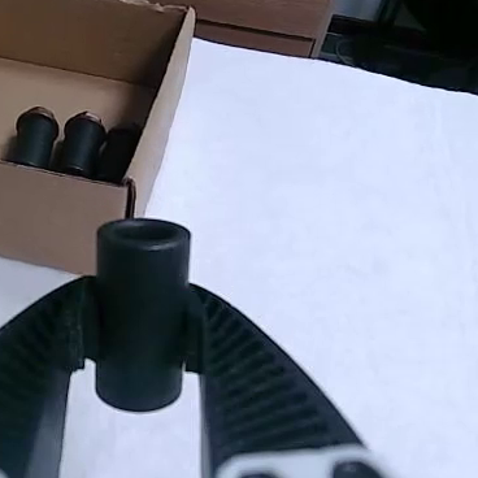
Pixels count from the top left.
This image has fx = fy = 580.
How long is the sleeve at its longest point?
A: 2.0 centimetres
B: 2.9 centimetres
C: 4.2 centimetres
C
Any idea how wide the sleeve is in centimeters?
2.0 centimetres
